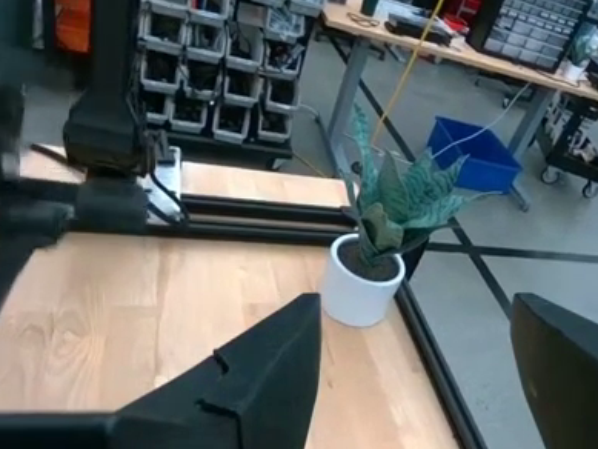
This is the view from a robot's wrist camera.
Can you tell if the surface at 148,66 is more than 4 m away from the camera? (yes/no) no
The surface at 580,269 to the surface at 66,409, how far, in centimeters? roughly 256.7 cm
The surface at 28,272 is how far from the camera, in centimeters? roughly 57.0 cm
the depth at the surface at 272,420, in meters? roughly 0.072 m
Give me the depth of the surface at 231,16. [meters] roughly 2.102 m
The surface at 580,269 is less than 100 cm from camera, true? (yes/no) no
